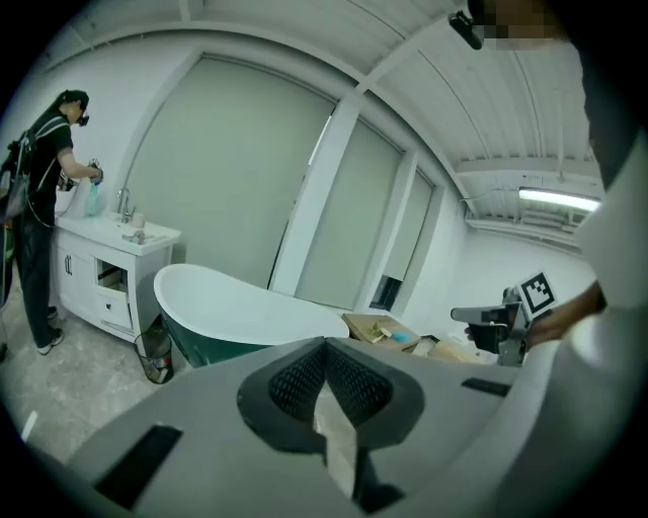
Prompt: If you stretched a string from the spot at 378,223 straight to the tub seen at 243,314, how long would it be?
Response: 1.671 m

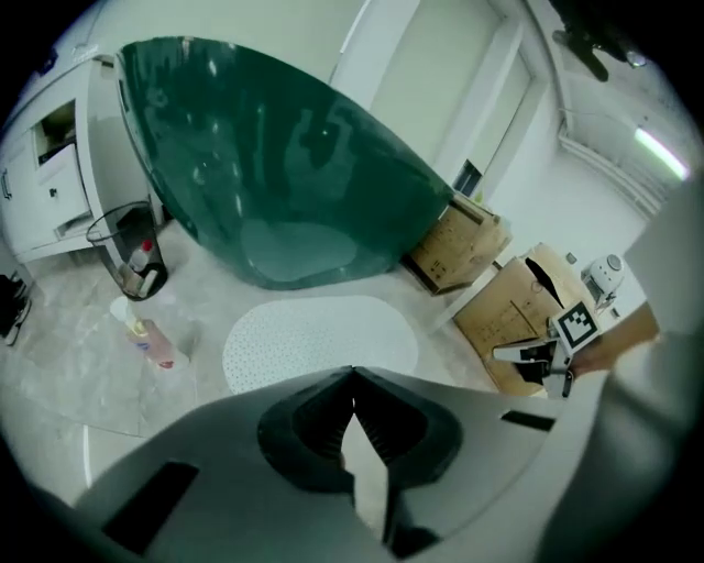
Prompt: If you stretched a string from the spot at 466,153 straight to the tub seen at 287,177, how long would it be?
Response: 1.571 m

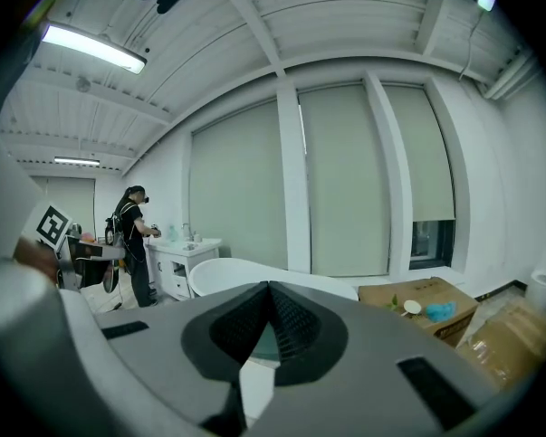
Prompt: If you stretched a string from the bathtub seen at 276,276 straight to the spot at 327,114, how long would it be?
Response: 1.769 m

